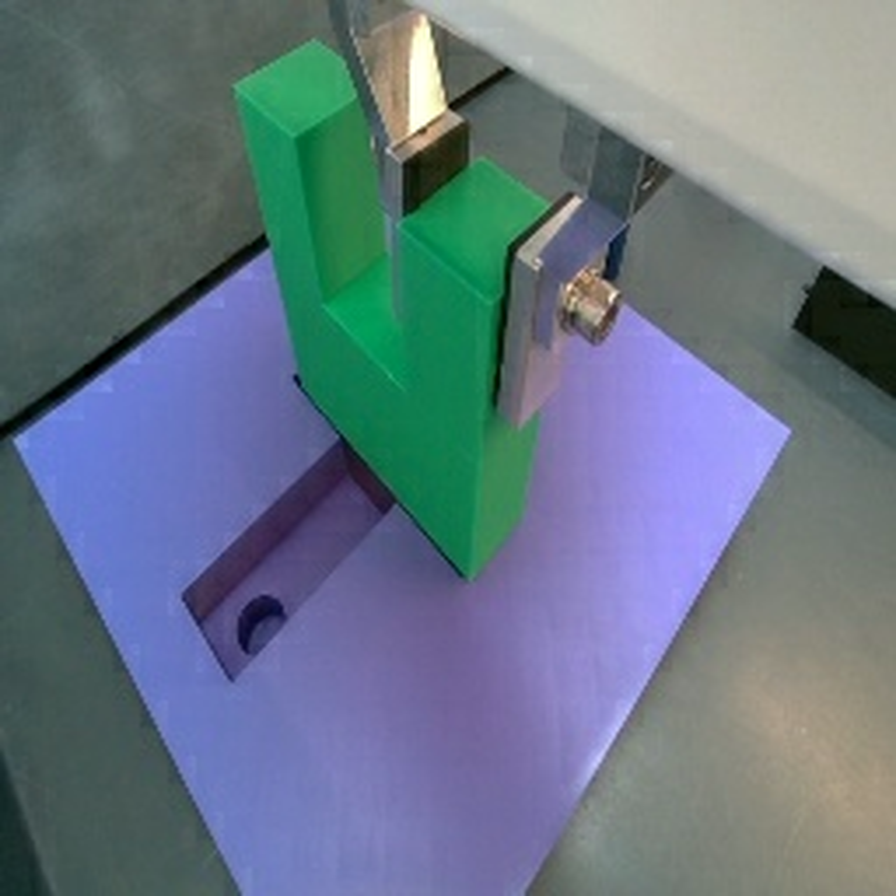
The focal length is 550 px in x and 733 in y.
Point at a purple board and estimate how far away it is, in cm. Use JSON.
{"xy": [414, 726], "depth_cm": 17.4}
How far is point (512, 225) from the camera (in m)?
0.134
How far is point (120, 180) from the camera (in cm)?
31.3
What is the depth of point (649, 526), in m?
0.205
